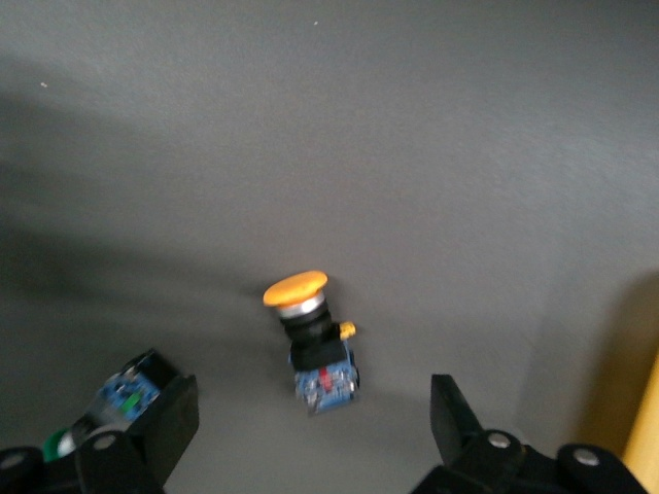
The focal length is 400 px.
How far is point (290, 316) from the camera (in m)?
0.222
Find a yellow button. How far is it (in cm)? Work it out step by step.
Position in the image: (301, 287)
Endpoints: (263, 302), (326, 277)
Span in pixels = sqrt((326 - 263)**2 + (302 - 277)**2) = 68 px
Real span ~ 3.9 cm
Distance from the camera = focal length * real span / span in pixels = 400 * 3.9 / 68 = 22.9 cm
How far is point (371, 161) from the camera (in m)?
0.242
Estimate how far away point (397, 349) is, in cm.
25.4
